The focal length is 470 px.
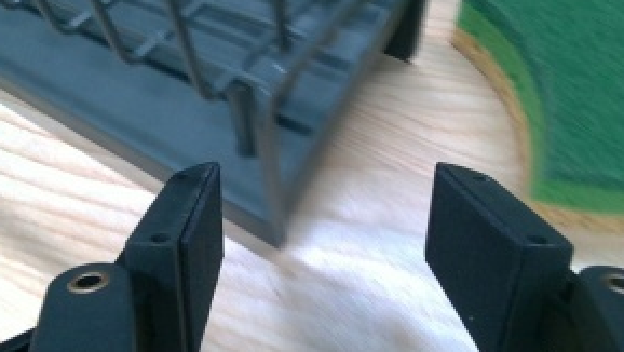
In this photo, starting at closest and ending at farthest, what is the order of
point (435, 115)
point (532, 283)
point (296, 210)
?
point (532, 283), point (296, 210), point (435, 115)

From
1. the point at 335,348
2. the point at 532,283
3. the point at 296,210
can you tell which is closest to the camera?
the point at 532,283

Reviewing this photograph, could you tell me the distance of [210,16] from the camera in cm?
14.9

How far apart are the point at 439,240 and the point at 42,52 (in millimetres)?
155

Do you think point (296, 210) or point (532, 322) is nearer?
point (532, 322)

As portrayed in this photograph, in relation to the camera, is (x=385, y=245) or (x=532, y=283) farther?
(x=385, y=245)

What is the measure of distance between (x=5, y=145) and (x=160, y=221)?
12.9 centimetres

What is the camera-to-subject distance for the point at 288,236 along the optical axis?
0.465 feet

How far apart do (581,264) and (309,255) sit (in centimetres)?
7.6

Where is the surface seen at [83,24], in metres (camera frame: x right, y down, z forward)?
(-0.082, -0.054, 0.165)

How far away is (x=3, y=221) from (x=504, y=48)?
175 millimetres

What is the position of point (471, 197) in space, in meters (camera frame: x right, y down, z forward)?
(0.029, 0.004, 0.088)

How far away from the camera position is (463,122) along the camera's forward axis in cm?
16.5

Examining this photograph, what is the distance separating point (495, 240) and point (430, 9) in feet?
0.483

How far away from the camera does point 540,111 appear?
0.138 metres

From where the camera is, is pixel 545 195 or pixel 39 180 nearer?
pixel 545 195

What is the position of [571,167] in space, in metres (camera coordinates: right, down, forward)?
(0.065, -0.002, 0.121)

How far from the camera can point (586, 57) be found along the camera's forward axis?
0.458 ft

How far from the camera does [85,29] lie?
0.166 meters

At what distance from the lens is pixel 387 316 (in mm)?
127

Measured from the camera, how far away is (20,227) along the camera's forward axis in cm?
14.7

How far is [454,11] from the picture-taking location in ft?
0.653

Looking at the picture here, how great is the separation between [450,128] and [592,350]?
0.355 ft
